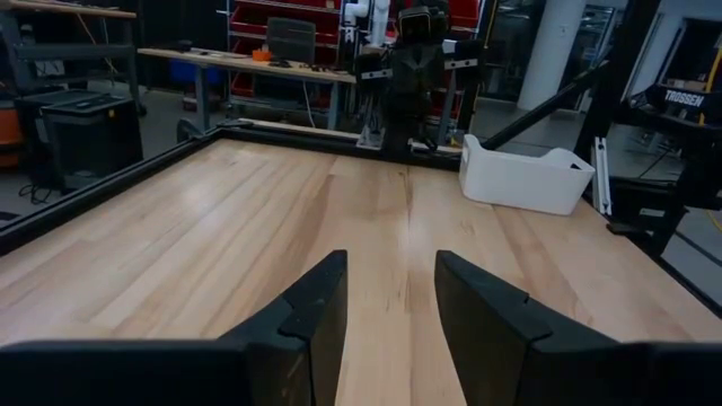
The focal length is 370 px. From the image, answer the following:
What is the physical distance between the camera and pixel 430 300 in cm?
35.8

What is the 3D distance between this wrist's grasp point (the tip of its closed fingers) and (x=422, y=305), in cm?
25.6

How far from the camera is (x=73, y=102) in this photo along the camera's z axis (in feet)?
6.662

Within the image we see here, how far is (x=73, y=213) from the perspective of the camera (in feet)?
1.364

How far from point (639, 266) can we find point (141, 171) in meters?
0.694

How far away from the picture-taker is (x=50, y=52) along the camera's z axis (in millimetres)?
2729

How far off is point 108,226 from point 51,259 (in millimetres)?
71

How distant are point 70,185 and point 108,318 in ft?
7.570

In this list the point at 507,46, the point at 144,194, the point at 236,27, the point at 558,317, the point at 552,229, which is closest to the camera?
the point at 558,317

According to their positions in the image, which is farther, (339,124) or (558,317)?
(339,124)

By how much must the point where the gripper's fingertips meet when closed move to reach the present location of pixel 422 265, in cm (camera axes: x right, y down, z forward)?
(5.6, 4.8, 30.2)

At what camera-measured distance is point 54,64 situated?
3.224 meters

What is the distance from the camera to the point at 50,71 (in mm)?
3200

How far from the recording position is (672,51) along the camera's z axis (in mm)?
4211

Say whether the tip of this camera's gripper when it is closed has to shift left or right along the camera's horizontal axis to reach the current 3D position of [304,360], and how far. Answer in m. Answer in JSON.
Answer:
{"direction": "left", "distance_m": 0.020}

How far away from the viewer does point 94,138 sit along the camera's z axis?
196.4cm

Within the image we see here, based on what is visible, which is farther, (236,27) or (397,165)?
(236,27)

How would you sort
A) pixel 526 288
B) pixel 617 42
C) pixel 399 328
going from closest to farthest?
pixel 399 328, pixel 526 288, pixel 617 42

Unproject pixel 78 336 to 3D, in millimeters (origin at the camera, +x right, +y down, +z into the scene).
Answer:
(-214, 98, 271)

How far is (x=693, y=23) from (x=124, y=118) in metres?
5.715

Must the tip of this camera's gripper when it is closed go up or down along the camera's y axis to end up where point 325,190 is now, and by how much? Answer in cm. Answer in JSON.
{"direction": "up", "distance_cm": 4.5}

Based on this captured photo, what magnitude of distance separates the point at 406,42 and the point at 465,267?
0.530 meters

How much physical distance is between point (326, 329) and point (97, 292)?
33.2 centimetres

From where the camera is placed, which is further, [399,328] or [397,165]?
[397,165]

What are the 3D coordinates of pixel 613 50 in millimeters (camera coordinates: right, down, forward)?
(439, -275, 636)

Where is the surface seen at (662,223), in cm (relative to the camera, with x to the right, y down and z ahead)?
(60.5, 3.5, 73.1)

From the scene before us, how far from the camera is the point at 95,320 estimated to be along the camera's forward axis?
0.286 meters
